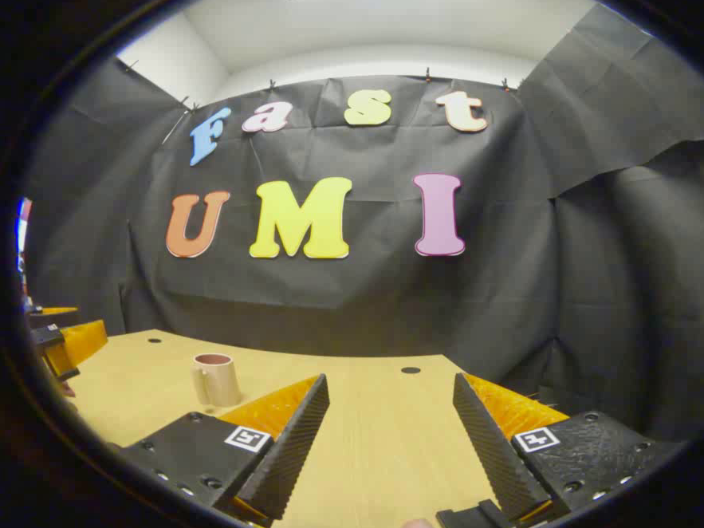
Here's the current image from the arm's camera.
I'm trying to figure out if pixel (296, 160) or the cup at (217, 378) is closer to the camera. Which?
the cup at (217, 378)
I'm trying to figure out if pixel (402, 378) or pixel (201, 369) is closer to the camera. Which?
pixel (201, 369)
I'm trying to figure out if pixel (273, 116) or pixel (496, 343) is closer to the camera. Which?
pixel (496, 343)
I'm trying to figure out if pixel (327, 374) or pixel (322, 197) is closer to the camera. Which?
pixel (327, 374)
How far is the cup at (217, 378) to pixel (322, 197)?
approximately 704 millimeters
